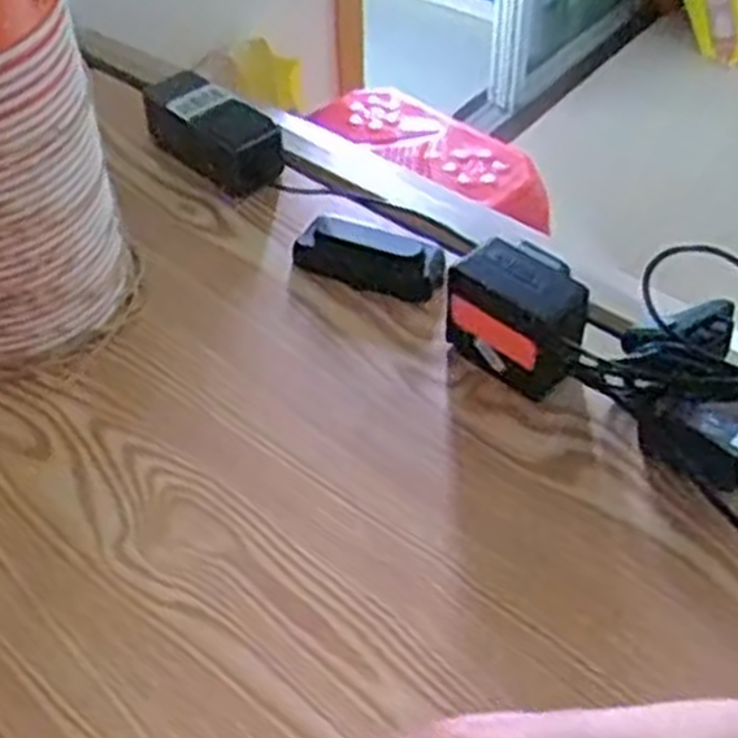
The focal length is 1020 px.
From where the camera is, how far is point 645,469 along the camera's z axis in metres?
0.615

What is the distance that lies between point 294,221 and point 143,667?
36.1cm

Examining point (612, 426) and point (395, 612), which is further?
point (612, 426)

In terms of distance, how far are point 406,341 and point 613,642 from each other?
0.783 ft

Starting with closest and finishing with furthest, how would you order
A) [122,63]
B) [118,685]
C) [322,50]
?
[118,685] < [122,63] < [322,50]

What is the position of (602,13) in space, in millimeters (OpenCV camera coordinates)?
(606, -923, 2599)

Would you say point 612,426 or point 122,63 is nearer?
point 612,426

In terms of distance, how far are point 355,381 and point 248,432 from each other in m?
0.081

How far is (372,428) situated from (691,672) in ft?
0.731

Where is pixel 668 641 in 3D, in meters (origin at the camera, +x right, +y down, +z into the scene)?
(0.152, 0.137, 0.552)

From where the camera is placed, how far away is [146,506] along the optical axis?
0.606 metres

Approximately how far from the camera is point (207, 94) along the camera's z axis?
2.742ft

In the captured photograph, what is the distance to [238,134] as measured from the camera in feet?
2.680

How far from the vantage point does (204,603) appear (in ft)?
1.848

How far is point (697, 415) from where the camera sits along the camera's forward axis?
0.606 m

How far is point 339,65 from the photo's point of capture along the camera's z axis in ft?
5.787

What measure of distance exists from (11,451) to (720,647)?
421 millimetres

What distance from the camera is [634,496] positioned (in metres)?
0.607

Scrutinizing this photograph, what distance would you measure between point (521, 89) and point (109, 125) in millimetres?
1815

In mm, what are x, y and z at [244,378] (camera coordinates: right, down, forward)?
(-83, 6, 679)

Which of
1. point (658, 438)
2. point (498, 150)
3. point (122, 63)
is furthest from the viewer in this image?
point (498, 150)

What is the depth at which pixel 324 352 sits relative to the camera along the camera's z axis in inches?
27.41

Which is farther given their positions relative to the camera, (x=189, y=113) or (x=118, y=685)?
(x=189, y=113)
